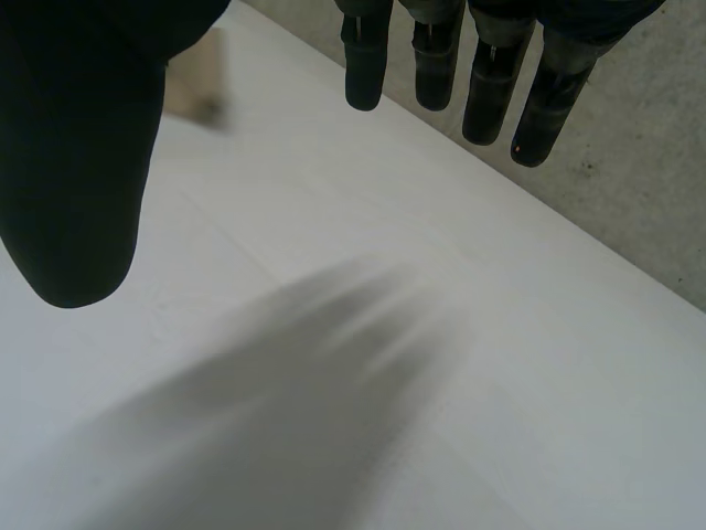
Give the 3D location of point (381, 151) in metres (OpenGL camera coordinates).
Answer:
(0.038, 0.128, -0.510)

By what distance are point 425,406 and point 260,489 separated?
9.6cm

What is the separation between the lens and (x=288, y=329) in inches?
8.80

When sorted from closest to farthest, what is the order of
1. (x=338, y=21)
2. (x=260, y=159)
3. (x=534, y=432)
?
(x=534, y=432) < (x=260, y=159) < (x=338, y=21)

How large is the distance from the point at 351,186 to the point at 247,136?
0.10m

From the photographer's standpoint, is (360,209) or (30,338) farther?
(360,209)

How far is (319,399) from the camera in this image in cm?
19.7

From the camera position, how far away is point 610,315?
1.375 feet

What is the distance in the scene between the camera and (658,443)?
0.926ft

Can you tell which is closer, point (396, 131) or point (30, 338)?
point (30, 338)

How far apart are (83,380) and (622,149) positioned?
669 millimetres

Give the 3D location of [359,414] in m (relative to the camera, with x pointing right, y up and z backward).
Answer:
(0.005, -0.070, -0.200)

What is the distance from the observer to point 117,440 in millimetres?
150

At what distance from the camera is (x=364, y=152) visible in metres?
0.48

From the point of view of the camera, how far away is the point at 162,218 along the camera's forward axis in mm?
249

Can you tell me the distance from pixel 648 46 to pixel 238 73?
516 millimetres

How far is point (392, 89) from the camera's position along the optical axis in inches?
29.87

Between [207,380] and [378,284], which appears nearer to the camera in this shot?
[207,380]

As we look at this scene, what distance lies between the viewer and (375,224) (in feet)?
1.16

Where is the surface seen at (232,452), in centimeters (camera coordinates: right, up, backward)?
(-4.4, -7.2, -16.2)

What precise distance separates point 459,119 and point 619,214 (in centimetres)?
27.9

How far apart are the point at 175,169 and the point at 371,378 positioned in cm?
19.2

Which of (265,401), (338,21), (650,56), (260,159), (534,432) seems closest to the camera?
(265,401)
